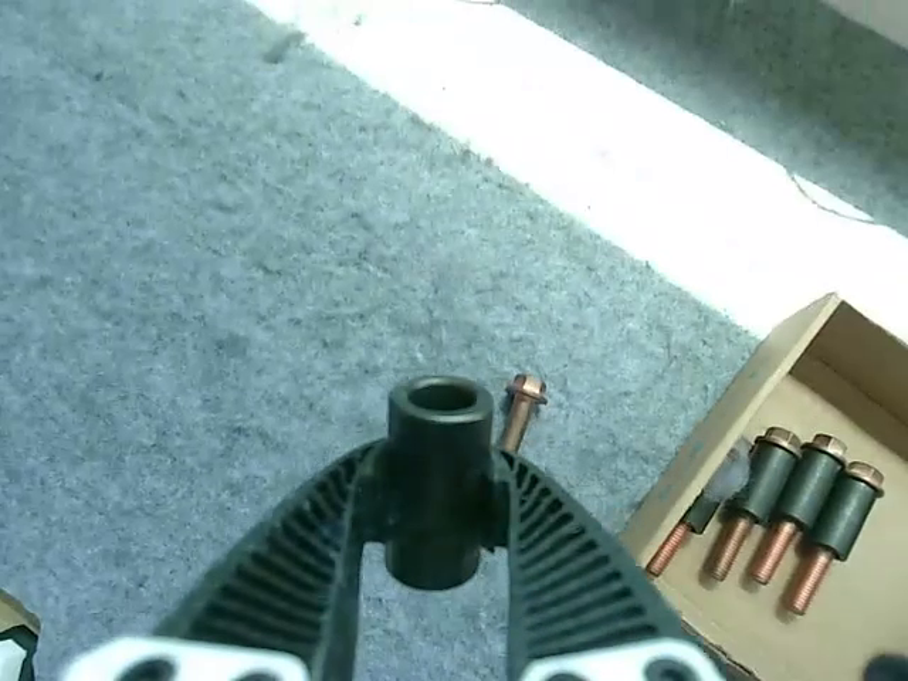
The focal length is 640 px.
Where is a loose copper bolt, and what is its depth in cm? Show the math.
Location: (522, 407)
Edges: (501, 437), (537, 377)
Size in the image = sqrt((537 - 501)**2 + (437 - 377)**2) = 70 px
Real size ~ 3.2 cm
Distance from the camera = focal length * real size / size in the image = 640 * 3.2 / 70 = 29.3 cm
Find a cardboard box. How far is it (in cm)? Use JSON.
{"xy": [788, 356], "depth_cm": 26.7}
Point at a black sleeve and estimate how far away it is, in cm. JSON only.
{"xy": [439, 427], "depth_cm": 10.4}
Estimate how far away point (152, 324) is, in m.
0.306
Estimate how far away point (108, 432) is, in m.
0.291
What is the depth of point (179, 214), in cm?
32.3
